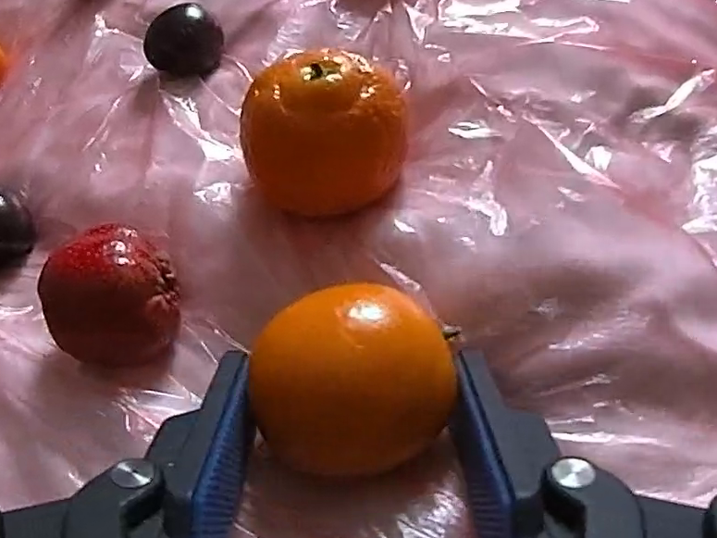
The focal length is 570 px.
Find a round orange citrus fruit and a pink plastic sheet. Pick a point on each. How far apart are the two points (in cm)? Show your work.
Round orange citrus fruit: pixel (354, 380), depth ≈ 9.5 cm
Pink plastic sheet: pixel (599, 171), depth ≈ 13.7 cm
Gap in the image plane ≈ 7.5 cm
Depth gap = 13.7 − 9.5 = 4.2 cm
Straight-line distance = √(gap in the image plane² + depth gap²) = √(7.5² + 4.2²) = 8.6 cm
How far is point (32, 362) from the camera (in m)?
0.126
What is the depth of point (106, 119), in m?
0.182
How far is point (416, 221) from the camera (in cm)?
13.5
